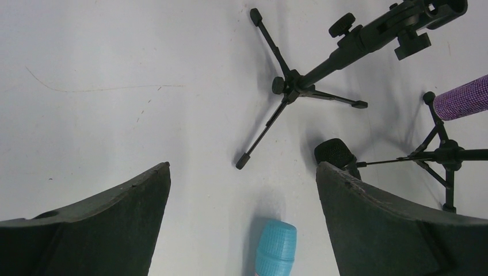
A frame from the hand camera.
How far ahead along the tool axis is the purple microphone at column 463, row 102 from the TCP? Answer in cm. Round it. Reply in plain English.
In the pointing direction, the distance still to close between the jaws and the purple microphone at column 463, row 102 is 14 centimetres.
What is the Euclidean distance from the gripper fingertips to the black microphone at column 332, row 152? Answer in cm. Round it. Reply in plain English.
From the end effector fingertips to the black microphone at column 332, row 152 it is 19 centimetres.
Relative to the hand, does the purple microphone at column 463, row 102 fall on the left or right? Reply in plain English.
To grasp the purple microphone at column 463, row 102, the jaws have to slide right.
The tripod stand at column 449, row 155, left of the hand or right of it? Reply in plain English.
Relative to the gripper, the tripod stand at column 449, row 155 is on the right.
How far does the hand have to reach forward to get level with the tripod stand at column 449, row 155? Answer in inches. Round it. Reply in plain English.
The fingertips would draw level with the tripod stand at column 449, row 155 after a forward move of 4 inches.
